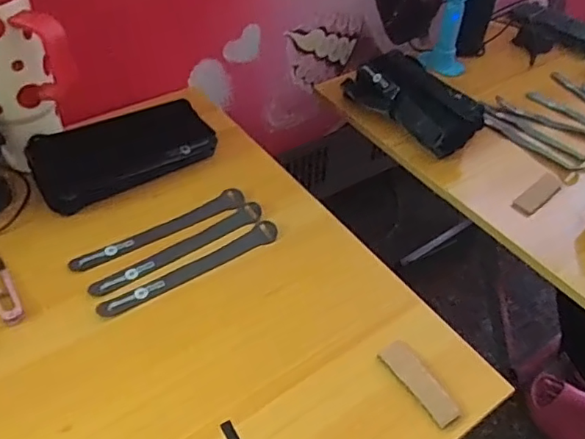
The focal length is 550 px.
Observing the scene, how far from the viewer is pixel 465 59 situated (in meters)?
0.957

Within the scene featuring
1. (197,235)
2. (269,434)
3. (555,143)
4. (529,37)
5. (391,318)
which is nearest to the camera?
(269,434)

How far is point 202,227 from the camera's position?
0.622m

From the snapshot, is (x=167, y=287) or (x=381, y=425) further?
(x=167, y=287)

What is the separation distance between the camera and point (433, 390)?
1.604 ft

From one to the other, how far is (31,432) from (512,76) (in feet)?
2.878

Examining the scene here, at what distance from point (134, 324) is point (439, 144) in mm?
463

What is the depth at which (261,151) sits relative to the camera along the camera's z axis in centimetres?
69.7

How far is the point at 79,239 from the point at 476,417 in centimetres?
43.7

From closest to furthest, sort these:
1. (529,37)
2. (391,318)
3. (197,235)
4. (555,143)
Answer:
(391,318)
(197,235)
(555,143)
(529,37)

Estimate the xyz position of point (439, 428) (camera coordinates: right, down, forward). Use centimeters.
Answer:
(12.6, 17.8, 46.4)

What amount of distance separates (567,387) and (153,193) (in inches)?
34.29

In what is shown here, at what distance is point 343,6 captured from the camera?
2.876 ft

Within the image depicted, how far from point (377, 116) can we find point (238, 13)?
251 millimetres

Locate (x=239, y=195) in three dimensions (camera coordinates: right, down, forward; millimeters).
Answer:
(-62, -29, 649)

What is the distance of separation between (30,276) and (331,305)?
0.995 feet

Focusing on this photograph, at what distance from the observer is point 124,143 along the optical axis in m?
0.669

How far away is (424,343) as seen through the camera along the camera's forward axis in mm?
517

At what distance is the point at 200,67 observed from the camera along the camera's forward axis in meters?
0.810

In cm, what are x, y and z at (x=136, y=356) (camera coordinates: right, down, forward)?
(-14.0, 12.3, 50.4)

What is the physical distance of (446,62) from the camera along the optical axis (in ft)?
3.007

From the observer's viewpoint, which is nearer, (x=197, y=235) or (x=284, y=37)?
(x=197, y=235)

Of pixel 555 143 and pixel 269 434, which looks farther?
pixel 555 143
